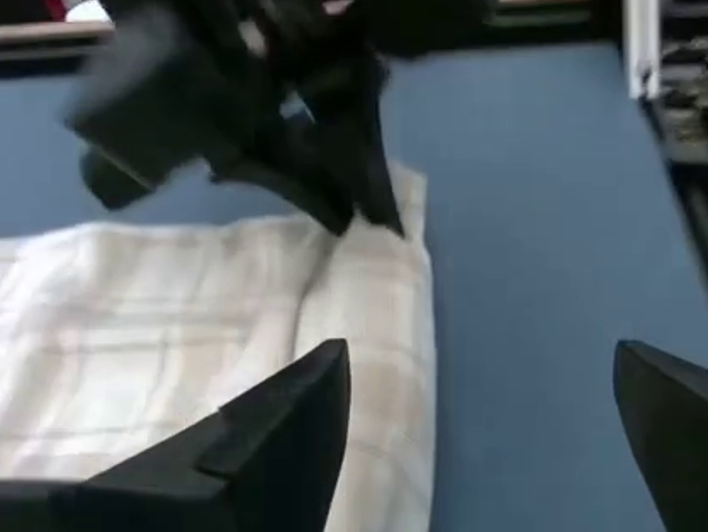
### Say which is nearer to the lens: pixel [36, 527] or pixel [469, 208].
Pixel [36, 527]

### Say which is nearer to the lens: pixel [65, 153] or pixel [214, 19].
Pixel [214, 19]

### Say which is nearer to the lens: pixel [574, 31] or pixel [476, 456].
Pixel [476, 456]

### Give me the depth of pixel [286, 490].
0.073 metres

